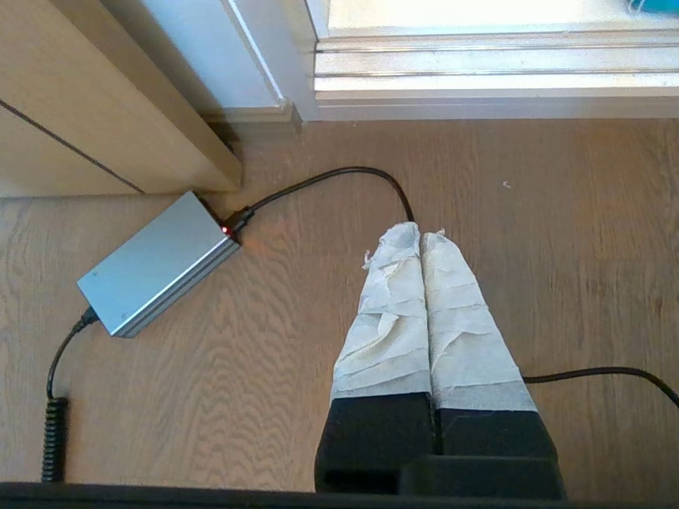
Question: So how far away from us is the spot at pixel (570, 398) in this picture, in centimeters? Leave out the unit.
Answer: 61.4

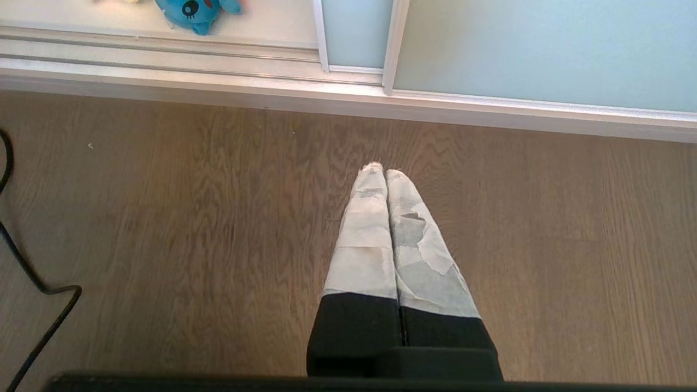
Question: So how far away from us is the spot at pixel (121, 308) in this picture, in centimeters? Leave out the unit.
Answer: 64.6

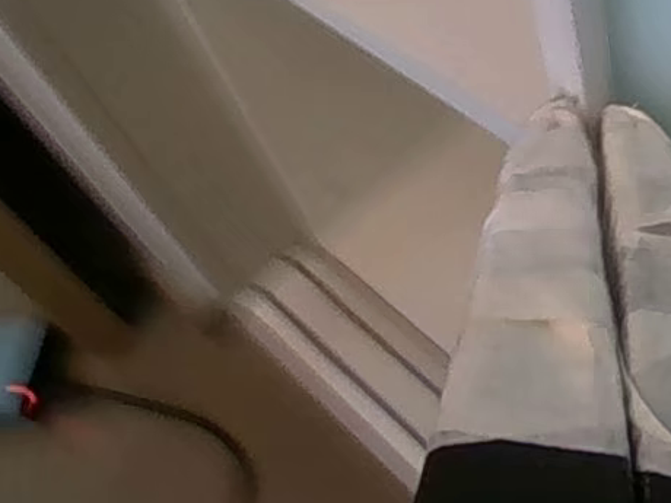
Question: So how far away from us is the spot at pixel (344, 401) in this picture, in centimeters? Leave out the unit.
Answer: 91.8

